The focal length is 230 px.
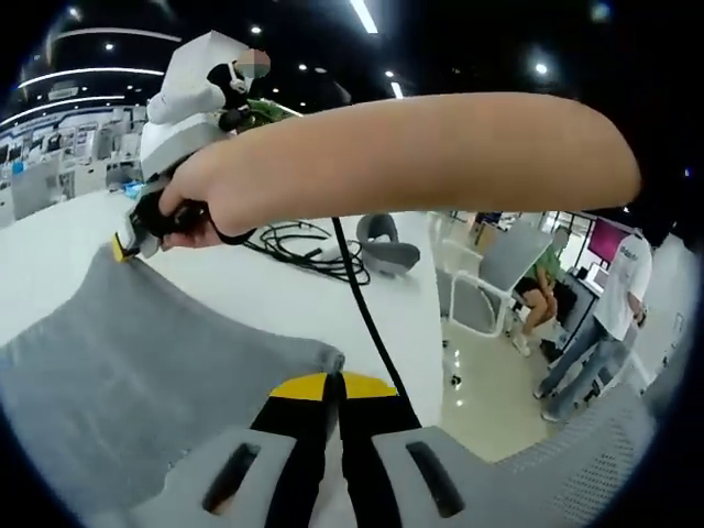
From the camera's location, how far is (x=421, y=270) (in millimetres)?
557

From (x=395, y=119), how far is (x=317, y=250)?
37.0cm

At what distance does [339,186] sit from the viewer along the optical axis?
0.281ft

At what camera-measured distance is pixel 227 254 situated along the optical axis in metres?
0.374

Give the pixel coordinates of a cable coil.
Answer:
[297, 237]

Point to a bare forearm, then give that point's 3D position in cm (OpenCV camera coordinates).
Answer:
(418,149), at (2.6, -4.1, 7.0)

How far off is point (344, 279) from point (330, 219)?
0.381 metres

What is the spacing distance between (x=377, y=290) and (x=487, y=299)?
1.104 metres

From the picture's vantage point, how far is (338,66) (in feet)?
9.659

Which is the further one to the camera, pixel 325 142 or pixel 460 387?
pixel 460 387

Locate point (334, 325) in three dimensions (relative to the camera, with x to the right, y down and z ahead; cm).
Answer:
(-1.1, 7.3, 29.2)

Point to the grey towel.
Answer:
[121,374]

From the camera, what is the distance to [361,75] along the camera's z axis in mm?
3101

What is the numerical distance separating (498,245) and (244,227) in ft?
4.920

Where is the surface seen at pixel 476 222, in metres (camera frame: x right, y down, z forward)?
(3.232, -1.082, 4.912)

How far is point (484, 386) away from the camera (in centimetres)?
126.5

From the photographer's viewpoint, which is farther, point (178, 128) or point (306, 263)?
point (306, 263)

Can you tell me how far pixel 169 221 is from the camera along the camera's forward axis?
143 millimetres

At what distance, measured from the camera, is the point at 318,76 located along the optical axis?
3279 mm
